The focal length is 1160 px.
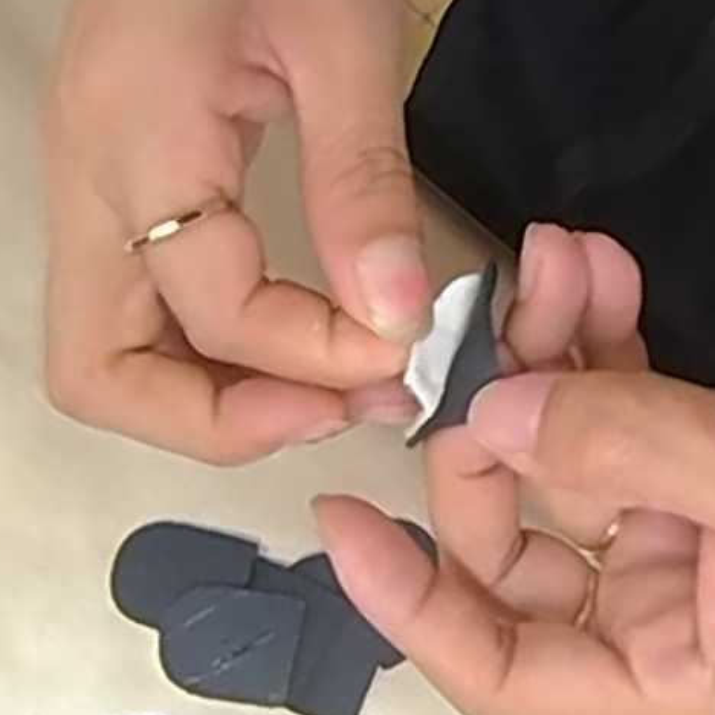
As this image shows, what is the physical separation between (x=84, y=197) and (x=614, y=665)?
0.396 feet

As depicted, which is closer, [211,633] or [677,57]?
[211,633]

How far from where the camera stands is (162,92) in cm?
19.0

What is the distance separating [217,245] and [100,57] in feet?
0.116

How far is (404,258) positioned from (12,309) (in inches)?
6.05

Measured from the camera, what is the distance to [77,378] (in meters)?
0.200

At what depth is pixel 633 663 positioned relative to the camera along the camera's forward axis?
0.616 feet

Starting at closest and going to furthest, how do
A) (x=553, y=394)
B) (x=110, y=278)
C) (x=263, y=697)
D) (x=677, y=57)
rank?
1. (x=553, y=394)
2. (x=110, y=278)
3. (x=263, y=697)
4. (x=677, y=57)

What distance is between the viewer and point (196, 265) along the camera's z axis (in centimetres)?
19.4

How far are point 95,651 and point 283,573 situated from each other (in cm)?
5.1

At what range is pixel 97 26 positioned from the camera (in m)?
0.198

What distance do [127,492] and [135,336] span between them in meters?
0.107

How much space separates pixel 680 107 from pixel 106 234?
0.791 feet

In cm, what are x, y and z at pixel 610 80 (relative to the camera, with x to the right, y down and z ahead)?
(8.8, -9.6, 40.5)

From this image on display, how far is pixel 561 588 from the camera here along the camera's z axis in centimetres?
20.9

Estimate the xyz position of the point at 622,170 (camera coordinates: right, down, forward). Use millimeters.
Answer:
(90, -63, 392)

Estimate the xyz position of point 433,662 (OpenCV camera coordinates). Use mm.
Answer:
(13, 51, 192)

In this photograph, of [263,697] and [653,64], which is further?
[653,64]

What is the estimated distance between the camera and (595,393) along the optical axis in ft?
0.589

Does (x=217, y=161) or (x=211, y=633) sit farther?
(x=211, y=633)

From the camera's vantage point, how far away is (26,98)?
1.104ft

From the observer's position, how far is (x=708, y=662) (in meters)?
0.184

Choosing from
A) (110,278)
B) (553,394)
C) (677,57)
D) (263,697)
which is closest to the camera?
(553,394)
